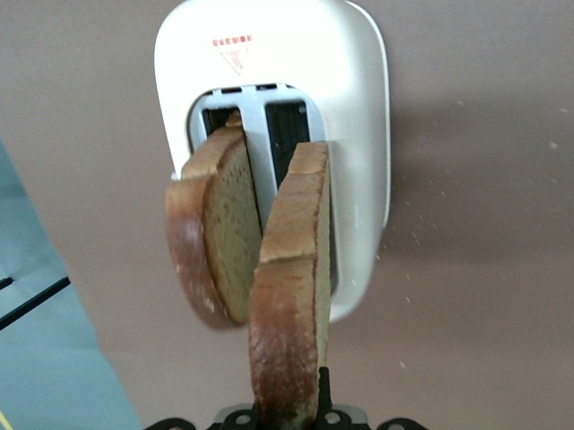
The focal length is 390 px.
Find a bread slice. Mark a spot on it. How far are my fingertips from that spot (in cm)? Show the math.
Where the fingertips would meet: at (296, 388), depth ≈ 16.4 cm
Bread slice: at (213, 222), depth ≈ 18.9 cm
Forward = object depth - fingertip depth = 18.9 - 16.4 = 2.5 cm
Right of the fingertips ≈ -4.3 cm
Down from the fingertips ≈ -7.2 cm
Straight-line distance = √(forward² + right² + down²) = √(2.5² + (-4.3)² + (-7.2)²) = 8.8 cm
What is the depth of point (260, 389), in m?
0.11
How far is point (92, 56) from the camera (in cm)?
39.7
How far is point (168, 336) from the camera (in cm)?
56.6
